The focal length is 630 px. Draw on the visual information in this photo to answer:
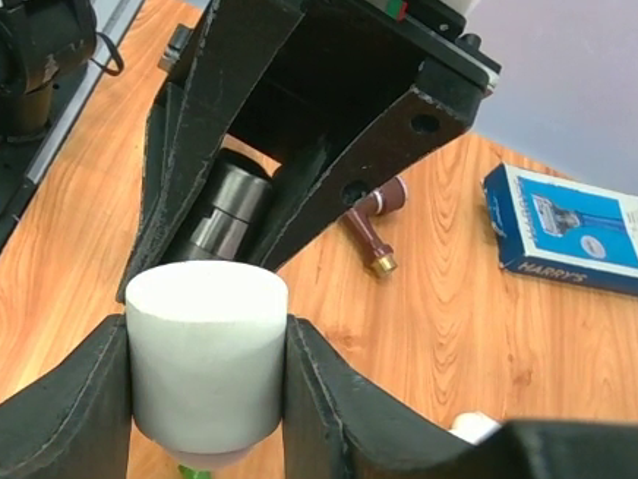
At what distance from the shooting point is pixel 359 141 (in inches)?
7.32

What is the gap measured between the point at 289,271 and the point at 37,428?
0.478 metres

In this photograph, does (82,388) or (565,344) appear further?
(565,344)

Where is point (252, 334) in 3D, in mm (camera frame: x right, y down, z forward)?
(-13, 18, 121)

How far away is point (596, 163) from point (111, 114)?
1.968ft

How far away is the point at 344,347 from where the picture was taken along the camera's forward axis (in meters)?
0.541

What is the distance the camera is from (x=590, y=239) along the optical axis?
0.702 m

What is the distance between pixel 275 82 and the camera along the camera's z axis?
0.676ft

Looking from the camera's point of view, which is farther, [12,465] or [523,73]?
[523,73]

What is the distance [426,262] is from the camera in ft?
2.068

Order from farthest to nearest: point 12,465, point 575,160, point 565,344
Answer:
point 575,160
point 565,344
point 12,465

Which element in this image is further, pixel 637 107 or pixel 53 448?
pixel 637 107

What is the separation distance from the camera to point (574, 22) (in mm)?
710

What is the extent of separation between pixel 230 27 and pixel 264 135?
2.38 inches

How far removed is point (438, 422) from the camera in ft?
1.784

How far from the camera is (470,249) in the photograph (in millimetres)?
666

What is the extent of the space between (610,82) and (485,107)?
5.08 inches

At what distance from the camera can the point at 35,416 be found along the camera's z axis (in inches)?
3.23

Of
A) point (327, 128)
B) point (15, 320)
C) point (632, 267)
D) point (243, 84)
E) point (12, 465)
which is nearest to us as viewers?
point (12, 465)

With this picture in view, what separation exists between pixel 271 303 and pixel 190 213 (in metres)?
0.088

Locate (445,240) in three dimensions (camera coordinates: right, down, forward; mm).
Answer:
(122, 2, 658)

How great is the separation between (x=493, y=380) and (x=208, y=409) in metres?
0.512

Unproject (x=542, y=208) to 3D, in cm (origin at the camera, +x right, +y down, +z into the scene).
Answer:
(22.4, -3.1, 69.6)
